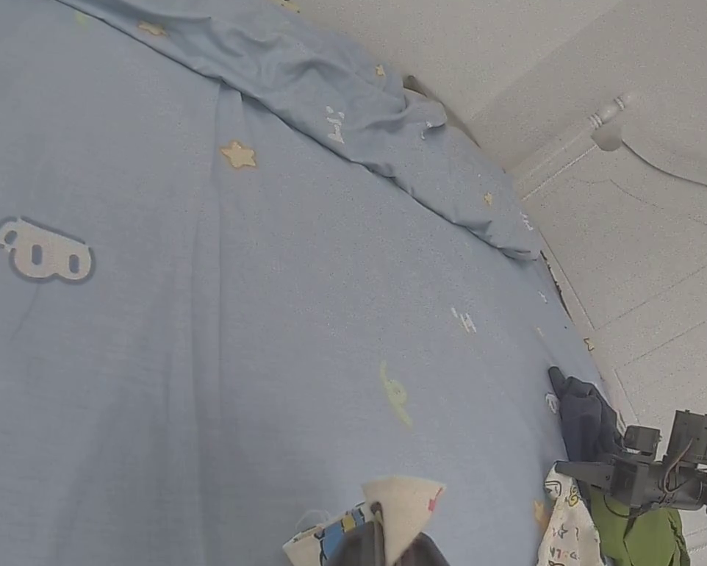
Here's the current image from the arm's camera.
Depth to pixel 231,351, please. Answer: I'd estimate 8.2 inches.
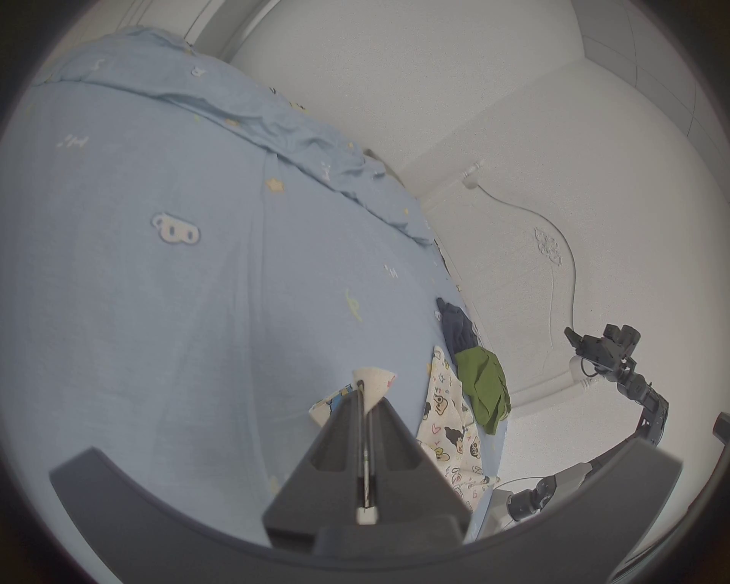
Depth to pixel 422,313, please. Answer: I'd estimate 19.5 inches.
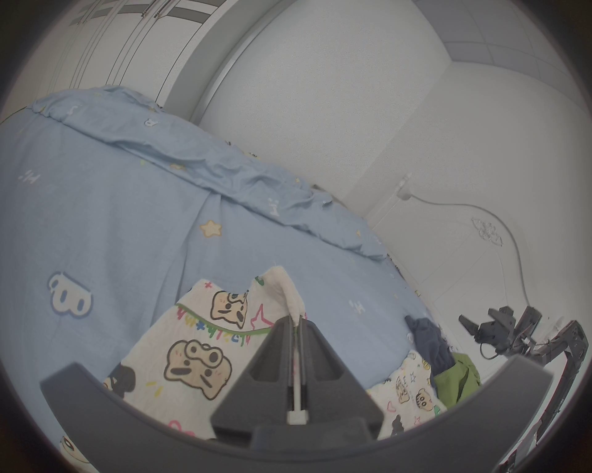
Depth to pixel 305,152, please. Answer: I'd estimate 51.5 inches.
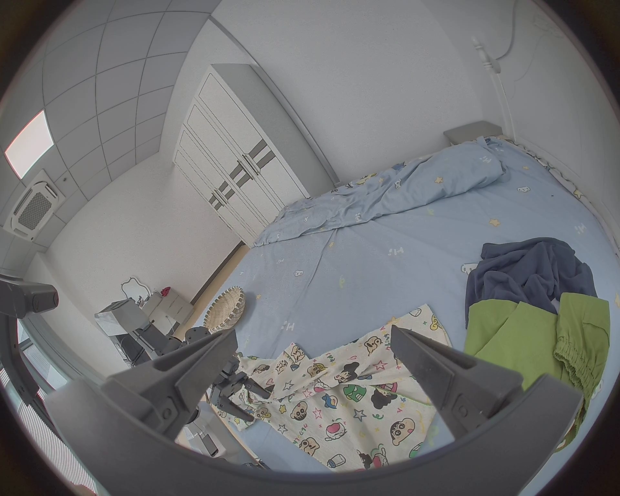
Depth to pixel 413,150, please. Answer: I'd estimate 47.8 inches.
